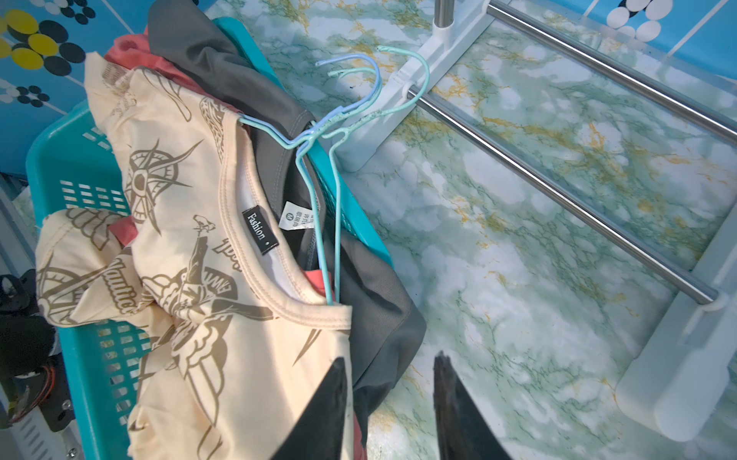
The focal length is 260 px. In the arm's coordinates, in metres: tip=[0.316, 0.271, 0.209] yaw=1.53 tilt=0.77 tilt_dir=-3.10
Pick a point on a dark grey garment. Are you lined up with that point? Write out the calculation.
Dark grey garment: pixel (382, 303)
Spot straight below the gripper: (394, 341)
Error right in the image ≈ -0.008 m
Error up in the image ≈ 0.025 m
Image right, in the arm's axes = (cos(yaw), sin(yaw)) = (cos(1.53), sin(1.53)) = (0.041, 0.999)
Image up, in the arm's axes = (-sin(yaw), cos(yaw)) = (-0.999, 0.041)
Move = error right × image right + error up × image up = -0.008 × (0.041, 0.999) + 0.025 × (-0.999, 0.041) = (-0.025, -0.007) m
Target = tip + move = (0.316, 0.271) + (-0.025, -0.007) = (0.291, 0.264) m
Distance to move = √((-0.025)² + (-0.007)²) = 0.026 m
Lined up (within 0.02 m)? 0.026 ≥ 0.02, so no
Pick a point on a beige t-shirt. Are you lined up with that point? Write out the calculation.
Beige t-shirt: pixel (179, 223)
Spot straight below the gripper: (394, 341)
Error right in the image ≈ -0.173 m
Error up in the image ≈ 0.082 m
Image right, in the arm's axes = (cos(yaw), sin(yaw)) = (cos(1.53), sin(1.53)) = (0.041, 0.999)
Image up, in the arm's axes = (-sin(yaw), cos(yaw)) = (-0.999, 0.041)
Move = error right × image right + error up × image up = -0.173 × (0.041, 0.999) + 0.082 × (-0.999, 0.041) = (-0.089, -0.169) m
Target = tip + move = (0.316, 0.271) + (-0.089, -0.169) = (0.227, 0.102) m
Distance to move = √((-0.089)² + (-0.169)²) = 0.191 m
Lined up (within 0.02 m)? 0.191 ≥ 0.02, so no
